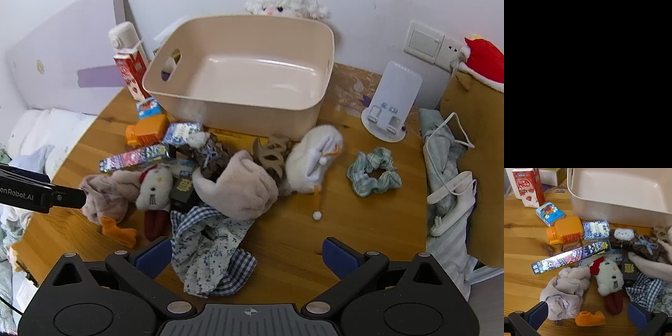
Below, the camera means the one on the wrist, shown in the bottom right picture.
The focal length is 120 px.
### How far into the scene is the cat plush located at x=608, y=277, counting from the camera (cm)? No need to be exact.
19 cm

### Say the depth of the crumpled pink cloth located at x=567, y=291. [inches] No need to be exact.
7 in

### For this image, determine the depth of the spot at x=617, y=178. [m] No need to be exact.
0.33 m

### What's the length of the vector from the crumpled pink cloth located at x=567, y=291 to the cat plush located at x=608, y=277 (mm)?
71 mm

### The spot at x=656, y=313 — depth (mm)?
79 mm

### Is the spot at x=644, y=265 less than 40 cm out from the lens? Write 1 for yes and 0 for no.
1

